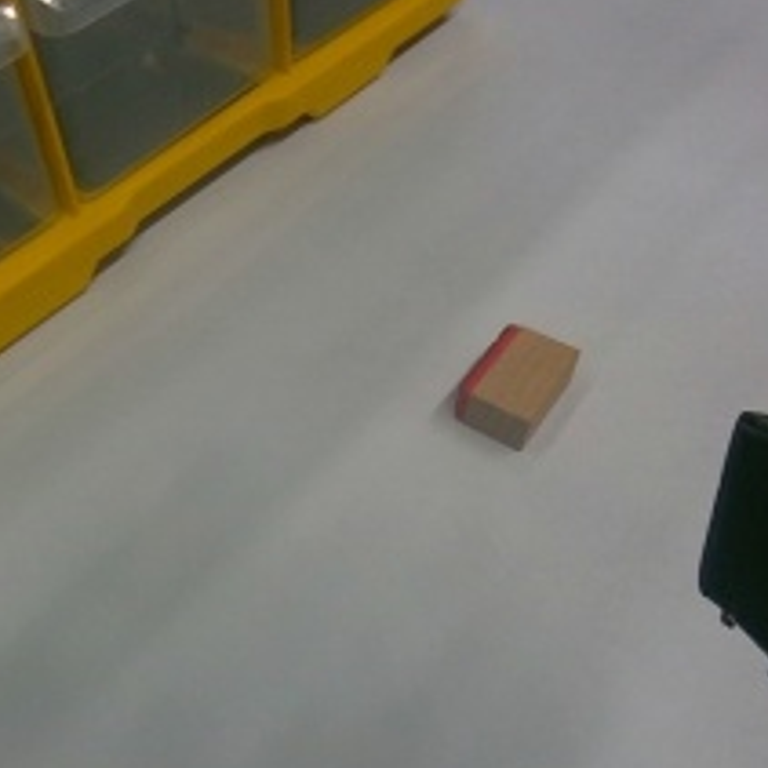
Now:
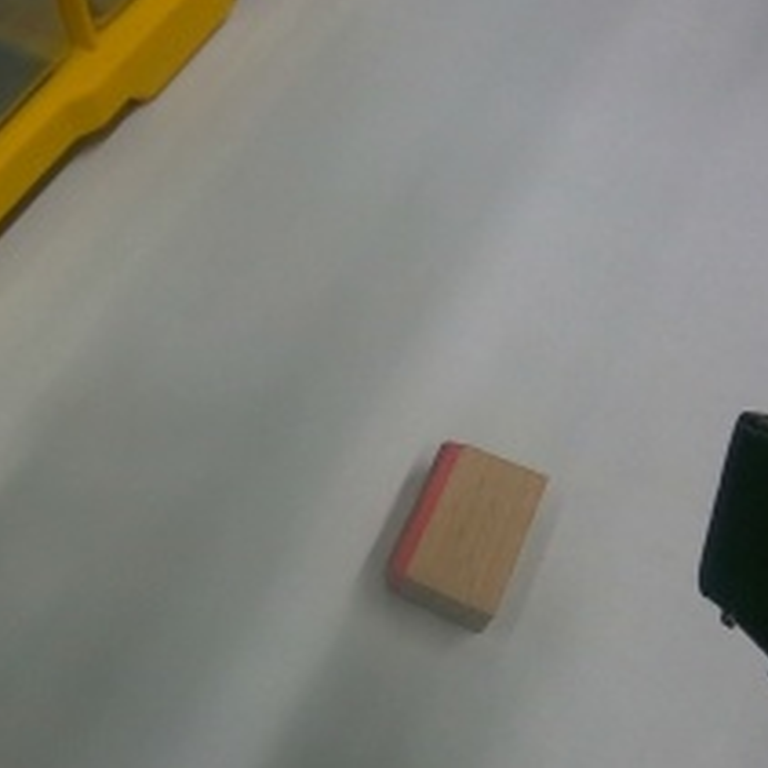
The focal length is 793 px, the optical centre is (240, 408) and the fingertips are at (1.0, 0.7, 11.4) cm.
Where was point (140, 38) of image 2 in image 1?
[320, 71]
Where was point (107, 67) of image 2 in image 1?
[295, 85]
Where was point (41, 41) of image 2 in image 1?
[252, 65]
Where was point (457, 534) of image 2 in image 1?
[512, 374]
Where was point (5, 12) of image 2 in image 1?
[228, 45]
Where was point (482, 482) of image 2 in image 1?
[533, 348]
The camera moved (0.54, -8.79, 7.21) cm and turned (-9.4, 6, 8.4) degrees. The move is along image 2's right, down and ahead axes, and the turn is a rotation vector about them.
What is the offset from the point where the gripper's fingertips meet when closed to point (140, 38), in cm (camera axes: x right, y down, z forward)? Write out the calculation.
Match in image 1: (320, 71)
Lens distortion: small
Without the rotation = (320, 71) rotated by (9.4, -6, -8.4) degrees = (176, -97)
Disparity in y = -97 - 38 = -135 px
Pixels from centre = -97 - 408 = -505 px
Depth = (focal length * move down - pixels from centre * move ahead) / disparity = (793 * (-8.79) - (-505) * 7.21) / (-135) = (-6970.47 - (-3641.05)) / (-135) = -3329.42 / (-135) = 24.7 cm
Right of the camera = (x - centre x) * depth / focal length = (140 - 240) * 24.7 / 793 = -3.1 cm
Down from the camera = (y - centre y) * depth / focal length = (38 - 408) * 24.7 / 793 = -11.5 cm
Offset = (right, down, depth) - fingertips = (-3.1, -11.5, 24.7) - (1.0, 0.7, 11.4) = (-4.1, -12.2, 13.3) cm
Would the fingertips close on that exact spot? no
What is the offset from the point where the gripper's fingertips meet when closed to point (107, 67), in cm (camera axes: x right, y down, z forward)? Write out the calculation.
Match in image 1: (295, 85)
Lens distortion: small
Without the rotation = (295, 85) rotated by (9.4, -6, -8.4) degrees = (151, -78)
Disparity in y = -78 - 67 = -145 px
Pixels from centre = -78 - 408 = -486 px
Depth = (focal length * move down - pixels from centre * move ahead) / disparity = (793 * (-8.79) - (-486) * 7.21) / (-145) = (-6970.47 - (-3504.06)) / (-145) = -3466.41 / (-145) = 23.9 cm
Right of the camera = (x - centre x) * depth / focal length = (107 - 240) * 23.9 / 793 = -4.0 cm
Down from the camera = (y - centre y) * depth / focal length = (67 - 408) * 23.9 / 793 = -10.3 cm
Offset = (right, down, depth) - fingertips = (-4.0, -10.3, 23.9) - (1.0, 0.7, 11.4) = (-5.0, -11.0, 12.5) cm
Would the fingertips close on that exact spot? no
